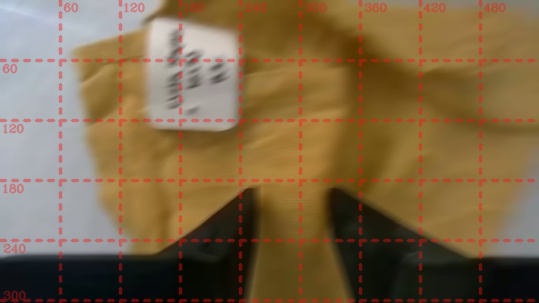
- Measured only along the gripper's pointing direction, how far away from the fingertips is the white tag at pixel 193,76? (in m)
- About 0.017 metres along the axis.
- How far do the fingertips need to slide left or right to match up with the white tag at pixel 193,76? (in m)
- Approximately 0.041 metres left.
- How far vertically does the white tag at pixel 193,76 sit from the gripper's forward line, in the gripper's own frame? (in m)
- The white tag at pixel 193,76 is 0.047 metres up.
